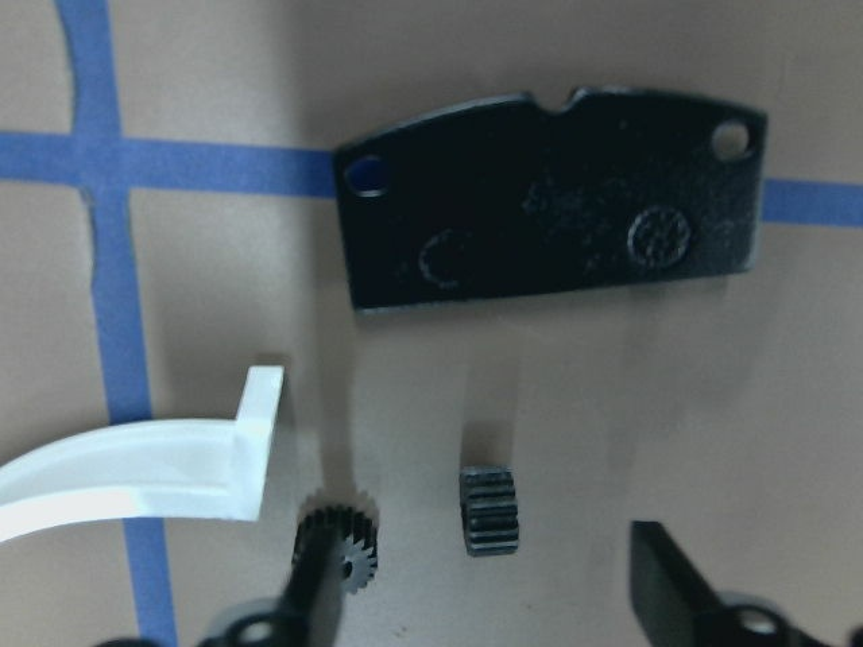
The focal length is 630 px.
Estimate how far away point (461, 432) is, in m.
0.16
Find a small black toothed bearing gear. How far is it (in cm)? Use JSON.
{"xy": [487, 488], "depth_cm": 15.3}
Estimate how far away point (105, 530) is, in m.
0.16
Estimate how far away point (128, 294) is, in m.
0.14
